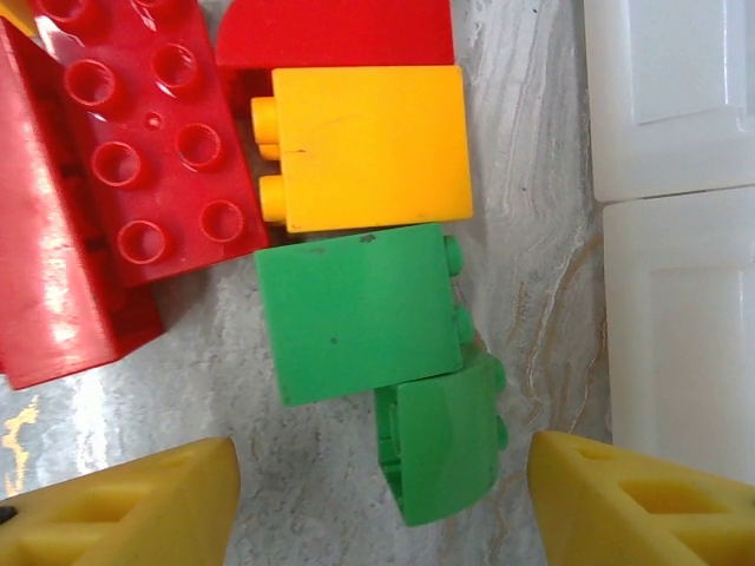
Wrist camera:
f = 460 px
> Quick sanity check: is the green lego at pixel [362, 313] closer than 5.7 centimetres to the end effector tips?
Yes
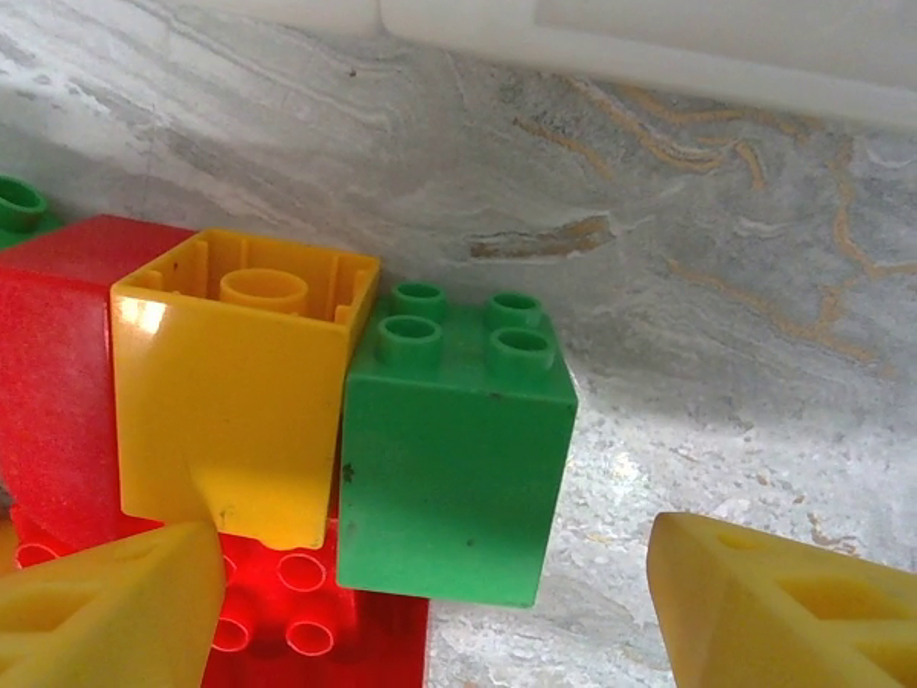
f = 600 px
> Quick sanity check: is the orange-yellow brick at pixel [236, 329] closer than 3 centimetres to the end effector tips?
No
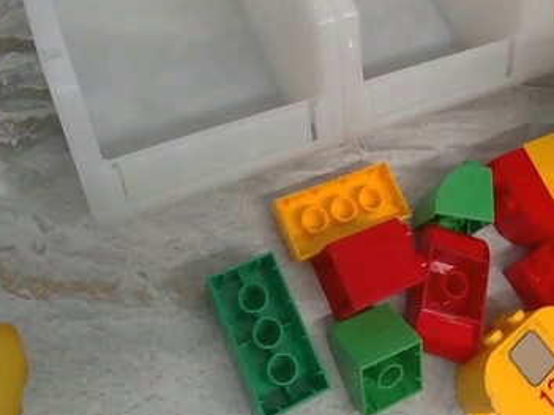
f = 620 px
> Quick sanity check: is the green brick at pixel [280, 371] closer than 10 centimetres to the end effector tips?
No
